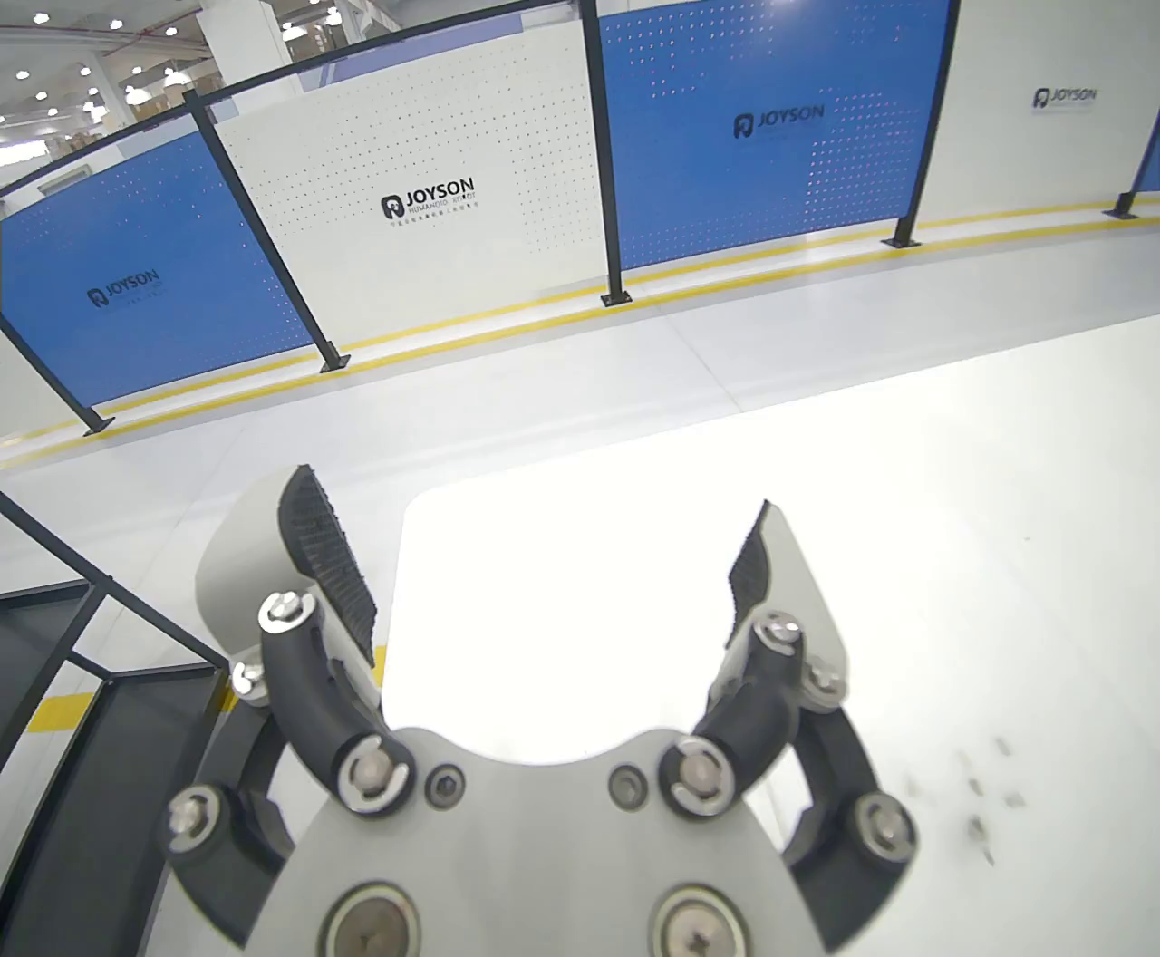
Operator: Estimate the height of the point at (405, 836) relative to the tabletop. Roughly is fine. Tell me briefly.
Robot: Measured up from the tabletop, the point at (405, 836) is at 21 cm.
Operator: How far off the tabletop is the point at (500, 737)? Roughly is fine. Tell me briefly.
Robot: The point at (500, 737) is 0 cm above the tabletop.
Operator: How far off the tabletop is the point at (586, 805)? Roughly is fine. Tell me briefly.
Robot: Measured up from the tabletop, the point at (586, 805) is at 21 cm.
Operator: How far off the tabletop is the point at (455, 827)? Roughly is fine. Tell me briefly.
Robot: Relative to the tabletop, the height of the point at (455, 827) is 21 cm.
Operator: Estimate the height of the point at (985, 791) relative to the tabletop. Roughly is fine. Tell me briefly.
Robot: Relative to the tabletop, the height of the point at (985, 791) is 0 cm.
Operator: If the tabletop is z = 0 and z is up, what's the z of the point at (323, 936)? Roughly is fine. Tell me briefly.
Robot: The point at (323, 936) is 21 cm above the tabletop.
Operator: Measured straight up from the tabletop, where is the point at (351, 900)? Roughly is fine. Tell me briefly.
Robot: Measured up from the tabletop, the point at (351, 900) is at 21 cm.
